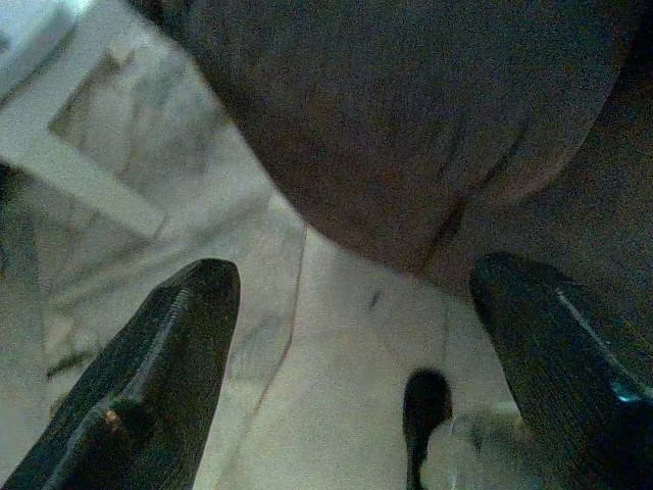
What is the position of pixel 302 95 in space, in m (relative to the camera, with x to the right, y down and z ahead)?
(-0.011, -0.062, 0.172)

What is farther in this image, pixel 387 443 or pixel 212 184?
pixel 212 184

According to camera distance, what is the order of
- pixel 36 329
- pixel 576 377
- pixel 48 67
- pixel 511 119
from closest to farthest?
pixel 576 377 → pixel 511 119 → pixel 48 67 → pixel 36 329

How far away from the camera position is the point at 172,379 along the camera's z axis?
63mm

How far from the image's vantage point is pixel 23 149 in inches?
17.68

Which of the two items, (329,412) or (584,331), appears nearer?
(584,331)

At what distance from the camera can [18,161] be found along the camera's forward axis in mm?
451

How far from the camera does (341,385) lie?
64.7cm

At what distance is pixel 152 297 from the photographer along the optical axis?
75mm

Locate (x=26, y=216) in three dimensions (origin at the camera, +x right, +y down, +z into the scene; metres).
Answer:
(-0.610, -0.055, 0.831)

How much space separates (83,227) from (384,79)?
81.8 centimetres

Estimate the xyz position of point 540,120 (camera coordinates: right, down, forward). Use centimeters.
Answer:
(8.9, -5.2, 17.4)

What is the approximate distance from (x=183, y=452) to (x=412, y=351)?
616 mm

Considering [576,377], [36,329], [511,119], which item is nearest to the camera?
[576,377]

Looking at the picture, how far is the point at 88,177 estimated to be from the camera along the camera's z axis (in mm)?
546

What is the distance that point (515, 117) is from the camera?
0.552ft

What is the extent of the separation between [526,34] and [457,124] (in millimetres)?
40

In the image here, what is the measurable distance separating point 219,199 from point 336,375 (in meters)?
0.378

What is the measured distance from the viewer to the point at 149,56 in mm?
892

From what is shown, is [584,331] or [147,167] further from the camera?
[147,167]

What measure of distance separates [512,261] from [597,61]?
13.5 centimetres

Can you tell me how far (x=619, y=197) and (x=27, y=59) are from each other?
1.664 feet

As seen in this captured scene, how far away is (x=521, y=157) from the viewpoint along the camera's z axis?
18.3 centimetres
